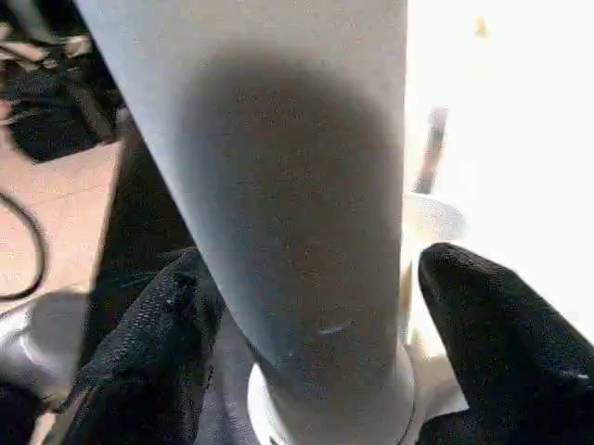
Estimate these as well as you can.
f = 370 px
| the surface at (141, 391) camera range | 2.4 in |
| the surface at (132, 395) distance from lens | 2.4 in |
